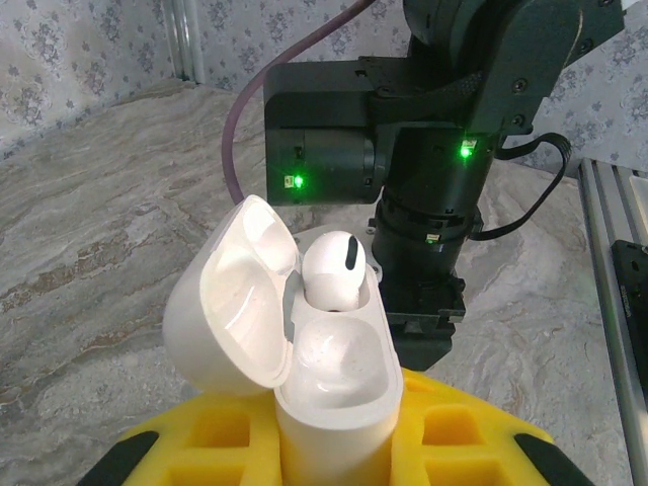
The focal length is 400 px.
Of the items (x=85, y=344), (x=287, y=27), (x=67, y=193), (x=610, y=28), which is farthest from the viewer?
(x=287, y=27)

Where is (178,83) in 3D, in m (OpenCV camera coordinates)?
(-0.253, -0.282, 0.697)

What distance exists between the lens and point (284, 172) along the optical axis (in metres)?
0.182

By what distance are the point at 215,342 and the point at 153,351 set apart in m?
0.300

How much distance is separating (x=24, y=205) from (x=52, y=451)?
290 mm

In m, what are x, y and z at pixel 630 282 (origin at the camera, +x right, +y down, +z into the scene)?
(0.319, 0.041, 0.407)

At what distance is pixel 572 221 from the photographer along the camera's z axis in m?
0.496

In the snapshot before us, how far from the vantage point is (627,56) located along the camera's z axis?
49.2 cm

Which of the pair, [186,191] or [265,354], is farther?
[186,191]

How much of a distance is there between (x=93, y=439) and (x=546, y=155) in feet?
2.149

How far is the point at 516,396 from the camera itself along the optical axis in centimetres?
31.7

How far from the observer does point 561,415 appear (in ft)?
1.012

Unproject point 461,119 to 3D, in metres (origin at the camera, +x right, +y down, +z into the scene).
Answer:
(0.058, -0.052, 0.166)

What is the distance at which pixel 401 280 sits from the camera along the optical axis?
23.1 cm

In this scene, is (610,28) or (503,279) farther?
(503,279)

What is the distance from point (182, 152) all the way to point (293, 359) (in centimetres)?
52.8

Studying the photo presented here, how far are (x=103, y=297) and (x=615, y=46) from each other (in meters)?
0.648

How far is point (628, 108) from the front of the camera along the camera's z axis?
1.718 ft

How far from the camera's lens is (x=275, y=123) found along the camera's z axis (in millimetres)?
173

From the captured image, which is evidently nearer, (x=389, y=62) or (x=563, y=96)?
(x=389, y=62)

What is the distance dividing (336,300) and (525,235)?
460 millimetres

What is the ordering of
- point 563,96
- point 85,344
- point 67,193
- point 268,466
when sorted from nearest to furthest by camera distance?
point 268,466, point 85,344, point 67,193, point 563,96

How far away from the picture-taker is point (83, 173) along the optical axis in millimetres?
484
